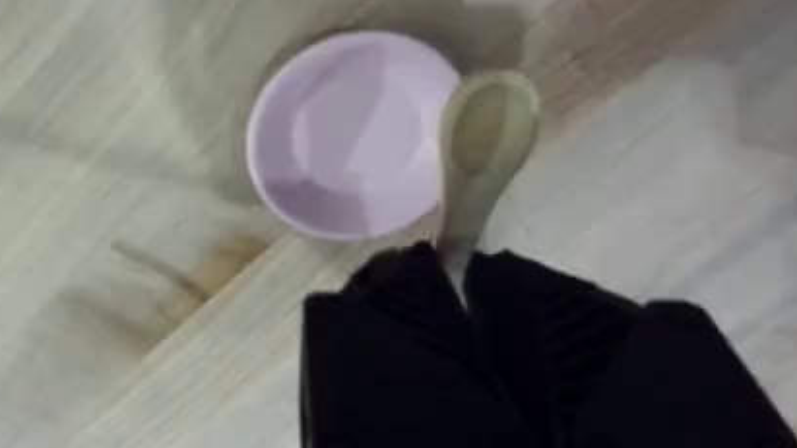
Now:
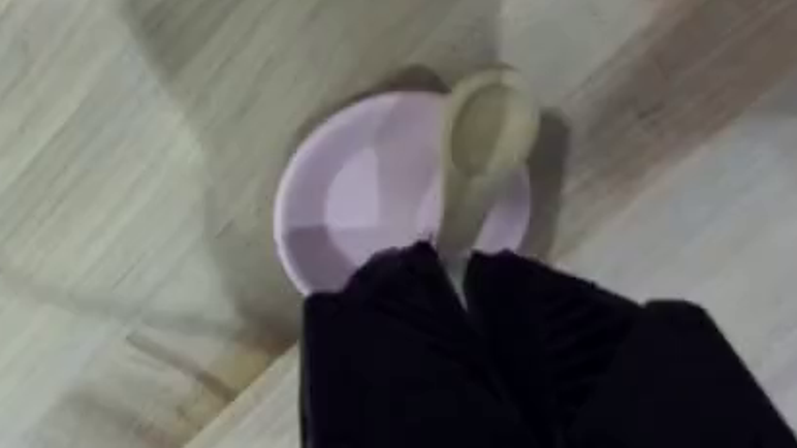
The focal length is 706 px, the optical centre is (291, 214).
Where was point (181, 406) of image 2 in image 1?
[161, 305]
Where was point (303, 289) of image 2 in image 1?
[271, 204]
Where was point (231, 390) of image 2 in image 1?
[206, 292]
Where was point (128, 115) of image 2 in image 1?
[115, 44]
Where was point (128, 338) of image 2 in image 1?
[114, 244]
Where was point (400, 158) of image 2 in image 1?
[361, 89]
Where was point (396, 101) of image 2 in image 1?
[359, 39]
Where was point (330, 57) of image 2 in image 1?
out of view
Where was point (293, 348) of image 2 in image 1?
[261, 255]
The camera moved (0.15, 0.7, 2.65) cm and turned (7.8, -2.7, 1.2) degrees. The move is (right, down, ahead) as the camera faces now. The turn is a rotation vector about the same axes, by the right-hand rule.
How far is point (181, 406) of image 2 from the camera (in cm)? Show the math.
Same point in image 1: (161, 305)
Lens distortion: small
Corrected for the turn = (161, 305) rotated by (-7.8, 2.7, -1.2) degrees = (195, 406)
Parallax in x = 195 - 181 = 14 px
Pixels from centre = 195 - 291 = -96 px
Depth = (focal length × move right - pixels from centre × move ahead) / parallax = (706 × 0.15 - (-96) × 2.65) / 14 = (105.9 - (-254.4)) / 14 = 360.3 / 14 = 25.7 cm
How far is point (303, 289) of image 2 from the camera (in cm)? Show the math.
Same point in image 1: (271, 204)
Lens distortion: small
Corrected for the turn = (271, 204) rotated by (-7.8, 2.7, -1.2) degrees = (305, 301)
Parallax in y = 301 - 289 = 12 px
Pixels from centre = 301 - 214 = 87 px
Depth = (focal length × move down - pixels from centre × move ahead) / parallax = (706 × 0.7 - 87 × 2.65) / 12 = (494.2 - 230.55) / 12 = 263.65 / 12 = 22.0 cm
